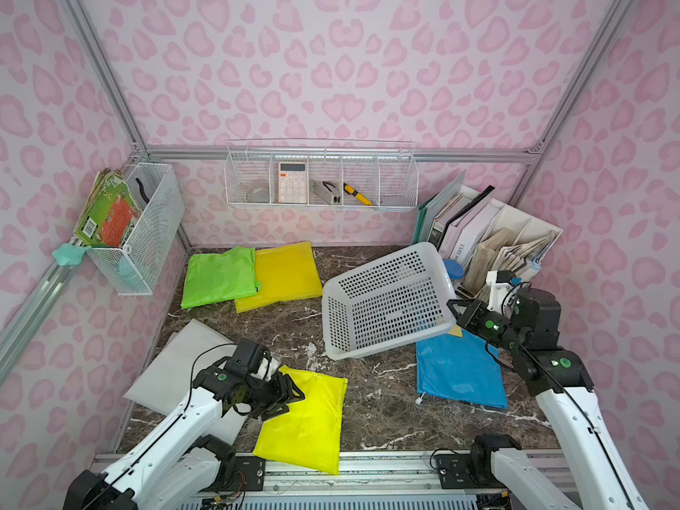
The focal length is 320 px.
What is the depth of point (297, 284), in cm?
107.6
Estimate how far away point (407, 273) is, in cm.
93.0
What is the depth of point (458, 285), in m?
1.10
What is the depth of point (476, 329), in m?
0.64
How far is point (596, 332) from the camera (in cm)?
81.6
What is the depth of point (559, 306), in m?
0.51
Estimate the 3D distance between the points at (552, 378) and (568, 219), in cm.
63.2
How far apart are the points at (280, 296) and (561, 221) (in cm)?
87.7
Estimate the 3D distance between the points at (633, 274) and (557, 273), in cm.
22.5
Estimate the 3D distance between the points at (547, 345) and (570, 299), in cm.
48.5
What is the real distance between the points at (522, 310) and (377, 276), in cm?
44.2
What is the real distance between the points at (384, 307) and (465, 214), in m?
0.34
